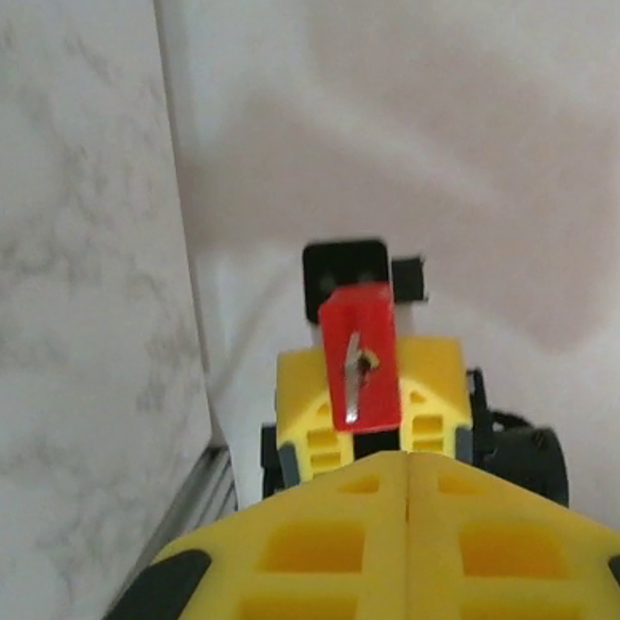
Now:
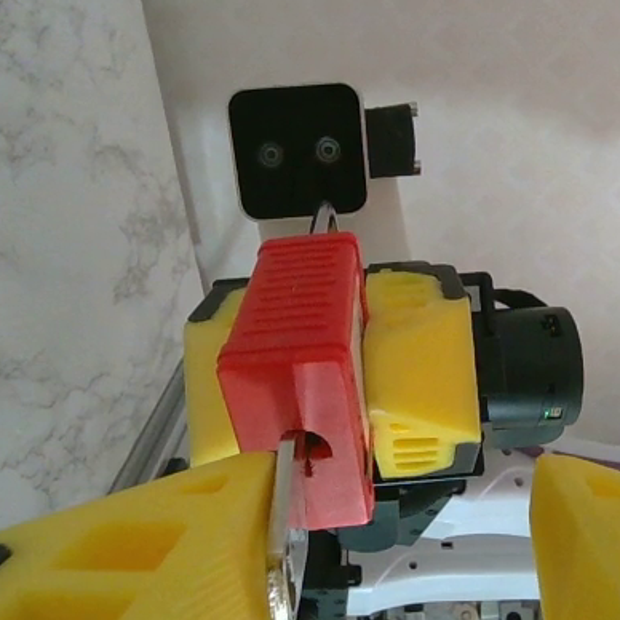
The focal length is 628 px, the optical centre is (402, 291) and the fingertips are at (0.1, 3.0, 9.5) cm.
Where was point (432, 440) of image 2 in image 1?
[439, 421]
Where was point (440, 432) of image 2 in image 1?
[445, 410]
